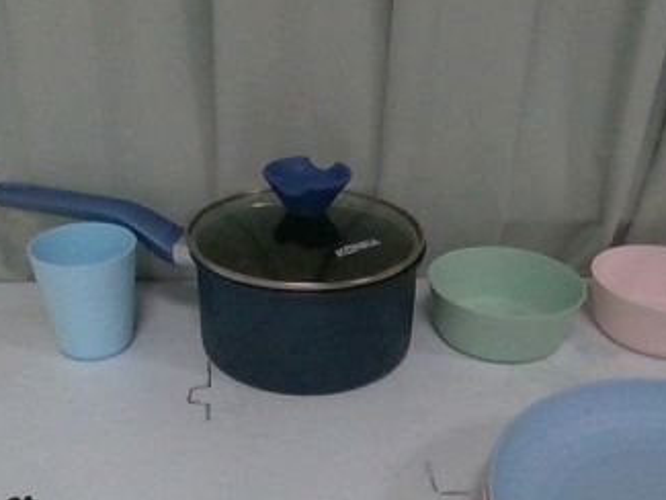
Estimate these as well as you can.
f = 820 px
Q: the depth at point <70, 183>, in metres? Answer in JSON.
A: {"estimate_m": 0.630}
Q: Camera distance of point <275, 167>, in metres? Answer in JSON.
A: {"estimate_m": 0.572}
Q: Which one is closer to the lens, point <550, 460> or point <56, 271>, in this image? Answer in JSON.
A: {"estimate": "point <550, 460>"}
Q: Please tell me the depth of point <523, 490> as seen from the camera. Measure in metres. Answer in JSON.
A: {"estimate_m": 0.443}
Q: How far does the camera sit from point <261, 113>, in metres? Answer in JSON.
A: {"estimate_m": 0.619}
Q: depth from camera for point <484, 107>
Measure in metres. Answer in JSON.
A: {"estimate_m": 0.633}
